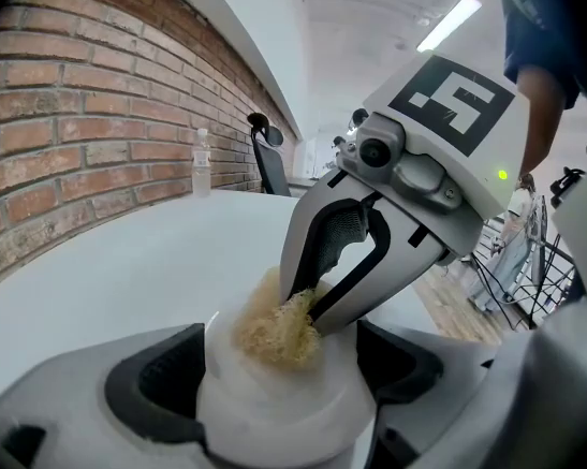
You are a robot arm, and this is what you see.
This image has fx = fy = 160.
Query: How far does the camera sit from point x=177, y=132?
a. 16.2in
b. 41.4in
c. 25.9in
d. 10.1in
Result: a
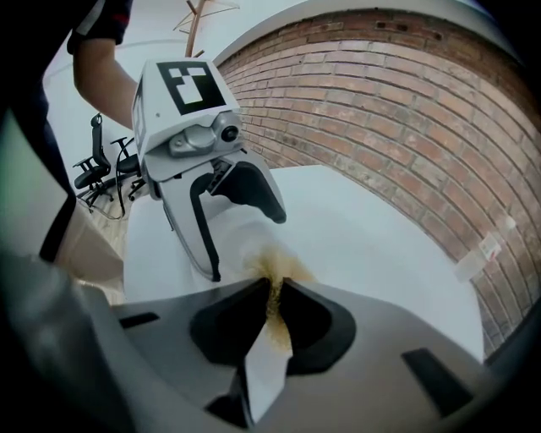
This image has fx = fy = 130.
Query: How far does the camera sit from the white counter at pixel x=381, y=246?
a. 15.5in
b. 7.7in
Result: b
